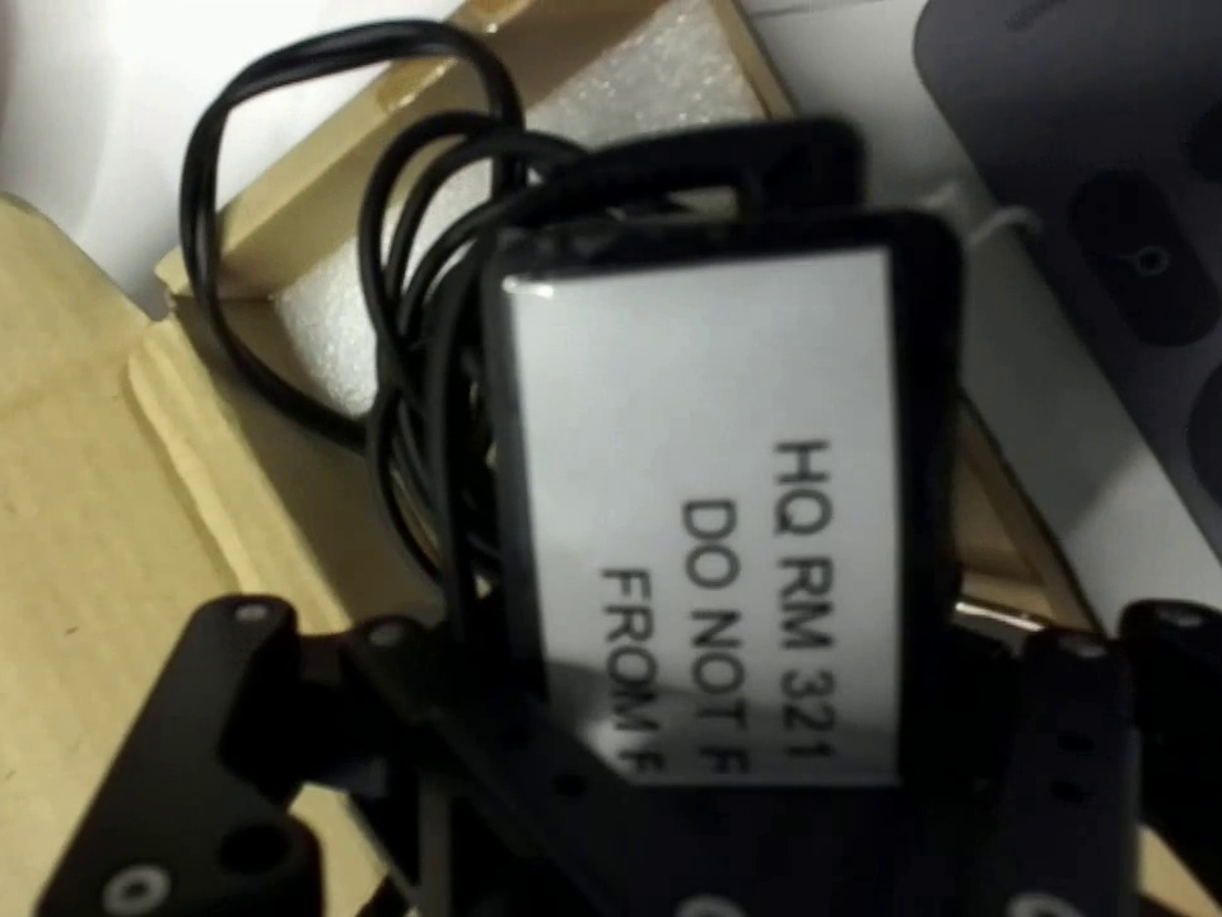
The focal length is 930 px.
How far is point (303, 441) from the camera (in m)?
0.206
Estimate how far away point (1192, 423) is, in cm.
15.9
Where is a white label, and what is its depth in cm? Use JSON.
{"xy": [705, 383], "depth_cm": 9.6}
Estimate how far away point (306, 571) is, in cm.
18.7
